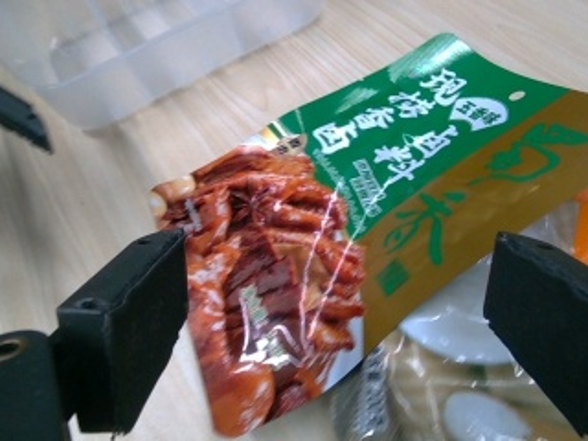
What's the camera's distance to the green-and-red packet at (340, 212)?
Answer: about 214 millimetres
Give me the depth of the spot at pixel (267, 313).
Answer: about 192 millimetres
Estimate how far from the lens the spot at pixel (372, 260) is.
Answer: about 193 millimetres
